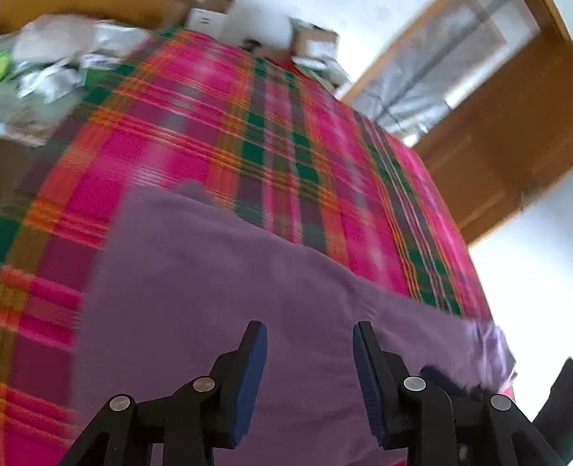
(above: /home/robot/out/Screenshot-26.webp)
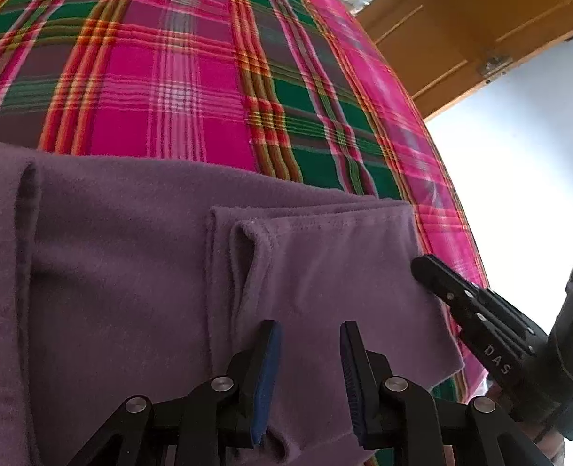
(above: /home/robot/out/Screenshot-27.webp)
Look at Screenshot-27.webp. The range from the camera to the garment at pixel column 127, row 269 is 9.6 centimeters.
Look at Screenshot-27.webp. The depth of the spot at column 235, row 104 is 18.0 centimeters.
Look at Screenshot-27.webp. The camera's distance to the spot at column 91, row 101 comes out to 12.3 centimeters.
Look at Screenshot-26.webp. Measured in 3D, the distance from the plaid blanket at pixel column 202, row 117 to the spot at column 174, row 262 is 22.4 centimeters.
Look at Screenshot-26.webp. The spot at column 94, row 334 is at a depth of 13.0 centimeters.
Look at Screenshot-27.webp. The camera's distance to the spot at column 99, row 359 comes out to 8.0 centimeters.
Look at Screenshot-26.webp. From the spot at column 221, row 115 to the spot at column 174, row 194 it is 19.3 centimeters.
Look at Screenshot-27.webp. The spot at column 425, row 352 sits 16.8 centimeters from the camera.
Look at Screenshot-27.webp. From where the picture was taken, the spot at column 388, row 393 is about 7.0 centimeters away.
